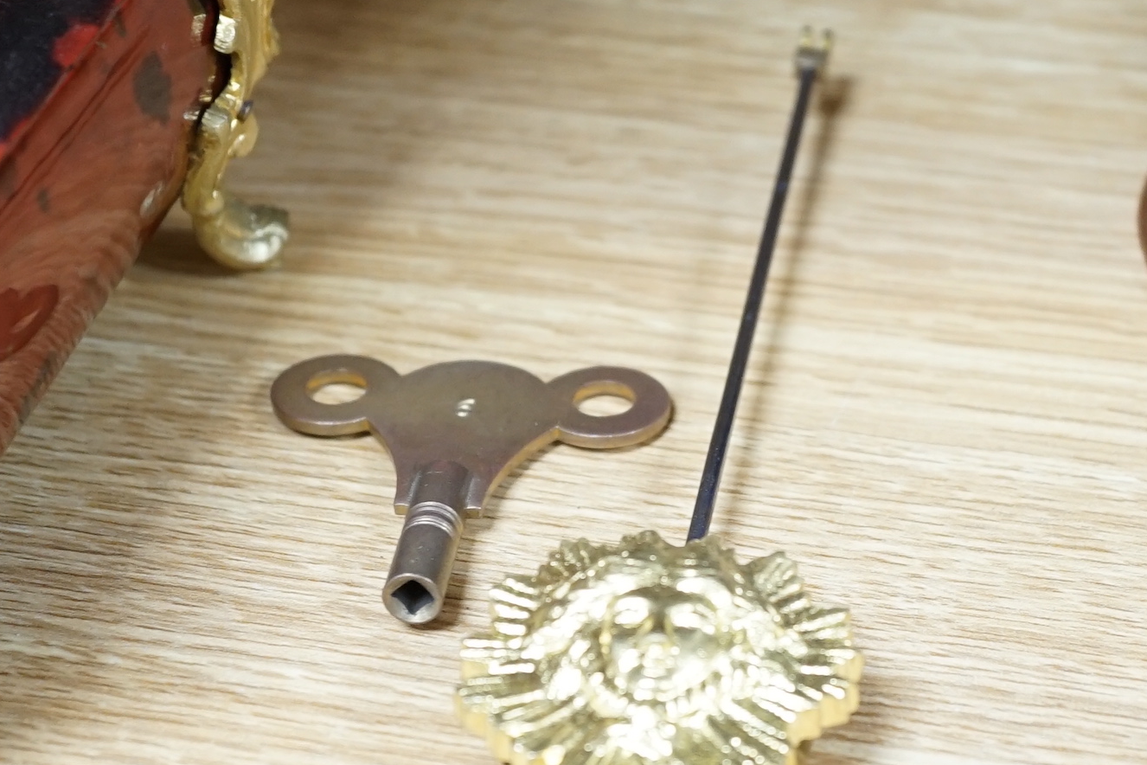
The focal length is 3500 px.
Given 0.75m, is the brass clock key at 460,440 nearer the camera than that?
yes
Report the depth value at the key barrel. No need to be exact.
0.45m
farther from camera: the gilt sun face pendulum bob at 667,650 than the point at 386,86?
no
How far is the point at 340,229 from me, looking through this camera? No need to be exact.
0.52m
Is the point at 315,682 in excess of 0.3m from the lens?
yes
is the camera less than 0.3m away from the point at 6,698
no
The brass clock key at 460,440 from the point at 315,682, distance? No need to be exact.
0.05m
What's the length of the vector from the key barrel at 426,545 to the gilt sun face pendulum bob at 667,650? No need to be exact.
0.04m
